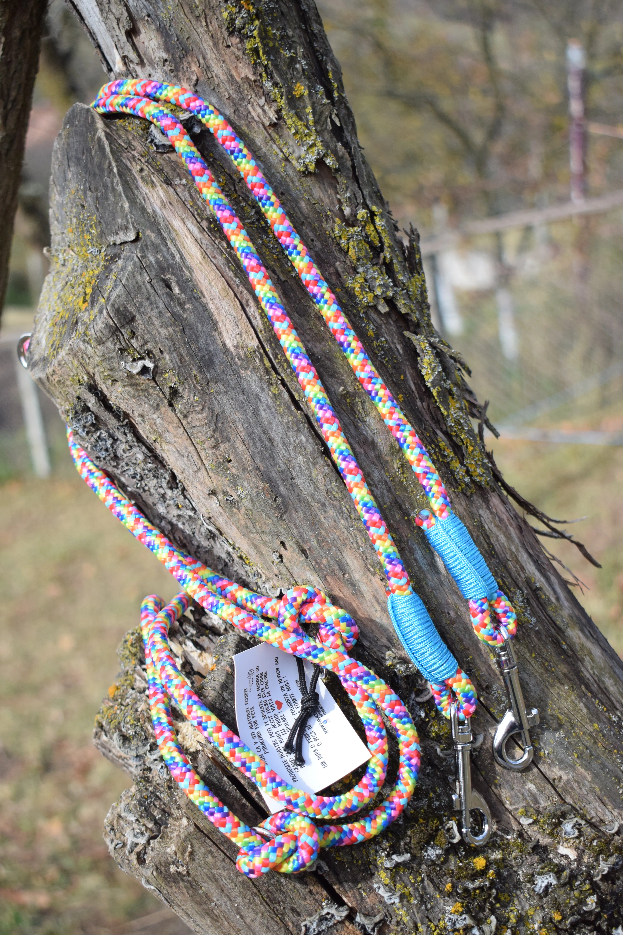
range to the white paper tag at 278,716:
0.42 m.
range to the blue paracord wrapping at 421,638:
0.39 m.
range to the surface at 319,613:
0.40 m.
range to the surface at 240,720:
0.41 m.
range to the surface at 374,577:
0.41 m.
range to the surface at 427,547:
0.41 m.
